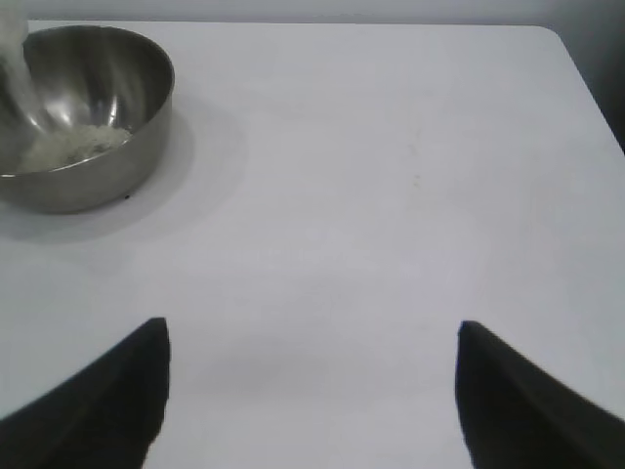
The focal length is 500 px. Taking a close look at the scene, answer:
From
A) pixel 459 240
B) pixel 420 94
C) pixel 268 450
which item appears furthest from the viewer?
pixel 420 94

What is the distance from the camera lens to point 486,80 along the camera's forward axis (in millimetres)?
548

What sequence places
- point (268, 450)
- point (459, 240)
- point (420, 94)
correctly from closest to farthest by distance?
point (268, 450) → point (459, 240) → point (420, 94)

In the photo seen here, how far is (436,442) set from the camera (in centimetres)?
30.8

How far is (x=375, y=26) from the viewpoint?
622 mm

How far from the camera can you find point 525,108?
1.694 feet

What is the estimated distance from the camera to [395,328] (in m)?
0.356

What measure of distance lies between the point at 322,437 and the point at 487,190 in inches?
10.08

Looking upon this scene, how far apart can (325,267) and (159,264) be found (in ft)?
0.426

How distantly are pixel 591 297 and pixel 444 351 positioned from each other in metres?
0.122

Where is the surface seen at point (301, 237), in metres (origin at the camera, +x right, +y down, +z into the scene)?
(-0.012, 0.012, 0.410)

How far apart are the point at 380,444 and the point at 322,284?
11.9 centimetres

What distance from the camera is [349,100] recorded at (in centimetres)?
52.8

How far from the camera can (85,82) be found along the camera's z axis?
475 mm

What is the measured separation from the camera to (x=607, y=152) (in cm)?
47.2

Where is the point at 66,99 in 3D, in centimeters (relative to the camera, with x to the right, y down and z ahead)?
(-23.4, -11.7, 47.5)

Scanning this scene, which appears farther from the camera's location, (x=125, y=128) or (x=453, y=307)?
(x=125, y=128)

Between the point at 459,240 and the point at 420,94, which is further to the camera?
the point at 420,94

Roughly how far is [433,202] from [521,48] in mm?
278

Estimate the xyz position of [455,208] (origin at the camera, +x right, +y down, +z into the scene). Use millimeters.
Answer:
(120, -13, 429)

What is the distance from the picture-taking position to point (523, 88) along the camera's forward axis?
1.766ft

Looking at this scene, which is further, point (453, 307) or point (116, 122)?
point (116, 122)

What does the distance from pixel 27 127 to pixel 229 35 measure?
258 mm
